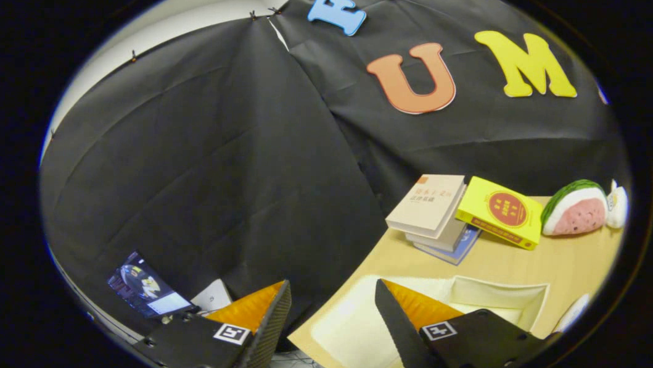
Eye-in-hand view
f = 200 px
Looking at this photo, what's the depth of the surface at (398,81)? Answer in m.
0.635m.
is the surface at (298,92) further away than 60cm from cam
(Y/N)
Y.
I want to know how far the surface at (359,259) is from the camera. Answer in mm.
1021mm.
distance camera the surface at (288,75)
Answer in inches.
30.6in.
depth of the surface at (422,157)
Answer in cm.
75.9cm.
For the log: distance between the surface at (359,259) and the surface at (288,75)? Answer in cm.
114.4cm.
